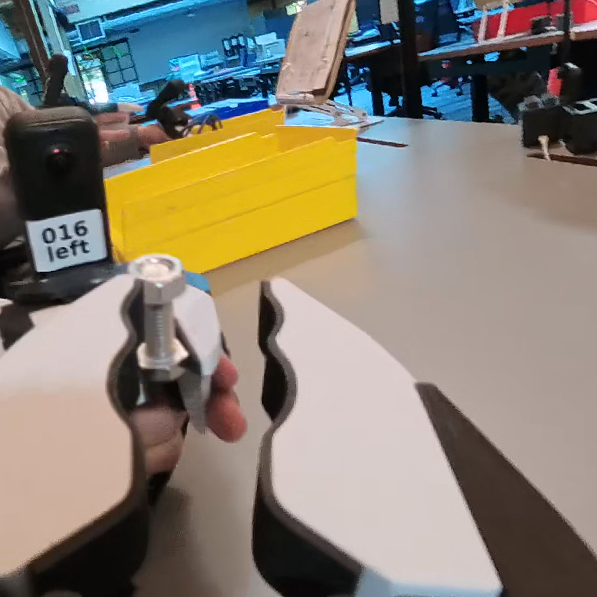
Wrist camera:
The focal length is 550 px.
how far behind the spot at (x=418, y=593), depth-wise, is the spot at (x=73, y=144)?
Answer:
18.8 centimetres
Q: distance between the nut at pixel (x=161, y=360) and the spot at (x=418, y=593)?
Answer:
11.7 centimetres
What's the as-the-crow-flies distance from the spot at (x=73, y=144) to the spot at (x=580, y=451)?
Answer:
28.5 centimetres
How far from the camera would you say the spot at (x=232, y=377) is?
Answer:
21.1 centimetres
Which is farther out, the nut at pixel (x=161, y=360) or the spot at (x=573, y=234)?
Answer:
The spot at (x=573, y=234)
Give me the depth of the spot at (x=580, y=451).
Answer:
28.7 centimetres
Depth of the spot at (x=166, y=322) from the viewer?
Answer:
16.4 centimetres
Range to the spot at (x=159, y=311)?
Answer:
16.2 centimetres
